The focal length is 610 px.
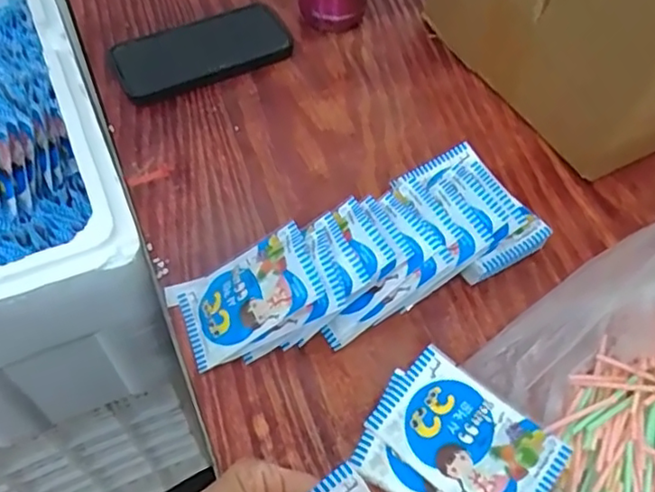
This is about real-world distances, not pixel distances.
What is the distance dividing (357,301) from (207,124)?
0.238 metres

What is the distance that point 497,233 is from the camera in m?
0.430

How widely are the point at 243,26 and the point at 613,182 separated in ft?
1.211

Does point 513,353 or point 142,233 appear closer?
point 513,353

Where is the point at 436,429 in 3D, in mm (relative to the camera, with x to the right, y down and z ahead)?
(67, 113, 376)

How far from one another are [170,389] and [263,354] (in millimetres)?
333

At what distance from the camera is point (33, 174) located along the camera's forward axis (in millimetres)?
606

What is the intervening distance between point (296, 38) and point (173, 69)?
0.133 m

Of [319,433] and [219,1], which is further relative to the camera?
[219,1]

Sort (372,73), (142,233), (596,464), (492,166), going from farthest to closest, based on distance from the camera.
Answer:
(372,73)
(492,166)
(142,233)
(596,464)

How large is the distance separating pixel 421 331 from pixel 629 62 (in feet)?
0.797

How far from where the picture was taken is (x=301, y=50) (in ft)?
2.012

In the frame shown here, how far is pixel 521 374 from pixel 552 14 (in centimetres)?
28.1

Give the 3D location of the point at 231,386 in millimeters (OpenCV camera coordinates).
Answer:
(-65, 96, 413)

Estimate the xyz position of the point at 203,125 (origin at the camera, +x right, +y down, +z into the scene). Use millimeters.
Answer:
(-113, -109, 552)

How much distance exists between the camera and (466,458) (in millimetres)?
364

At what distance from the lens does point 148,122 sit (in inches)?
21.58

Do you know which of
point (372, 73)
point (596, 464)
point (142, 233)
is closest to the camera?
point (596, 464)

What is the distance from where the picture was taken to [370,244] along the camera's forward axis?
0.423 metres

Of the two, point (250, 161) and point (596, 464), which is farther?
point (250, 161)

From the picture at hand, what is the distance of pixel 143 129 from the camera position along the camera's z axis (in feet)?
1.784

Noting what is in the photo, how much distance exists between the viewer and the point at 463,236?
1.401ft

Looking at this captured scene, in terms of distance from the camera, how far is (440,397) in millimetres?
385
